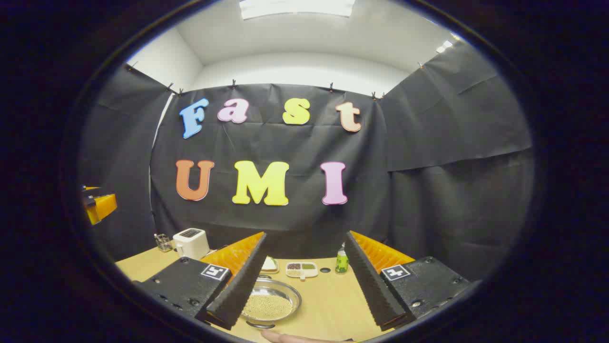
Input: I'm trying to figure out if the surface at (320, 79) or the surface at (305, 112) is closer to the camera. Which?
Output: The surface at (305, 112).
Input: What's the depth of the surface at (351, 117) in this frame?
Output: About 1124 millimetres.
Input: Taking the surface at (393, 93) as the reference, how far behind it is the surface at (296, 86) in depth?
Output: About 195 millimetres.
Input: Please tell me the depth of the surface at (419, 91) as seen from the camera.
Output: About 647 millimetres.
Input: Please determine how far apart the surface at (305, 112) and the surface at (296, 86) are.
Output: About 360 millimetres.
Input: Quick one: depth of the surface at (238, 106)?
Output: About 1033 millimetres.
